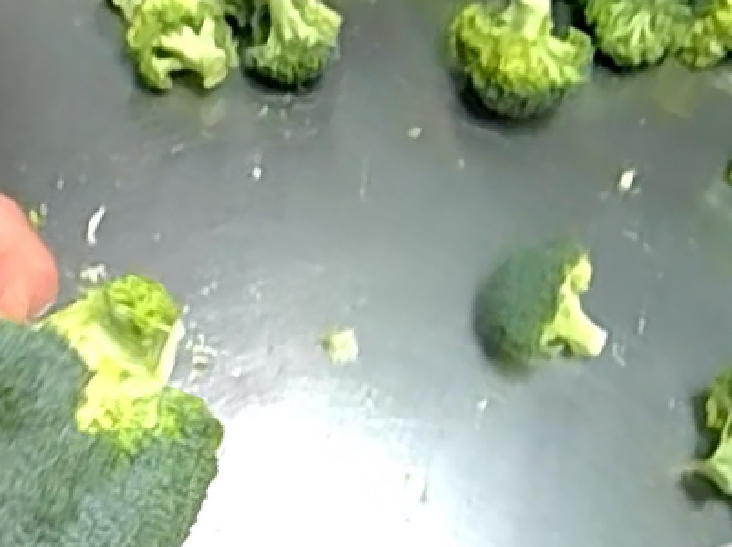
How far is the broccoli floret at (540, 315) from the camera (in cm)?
46.7
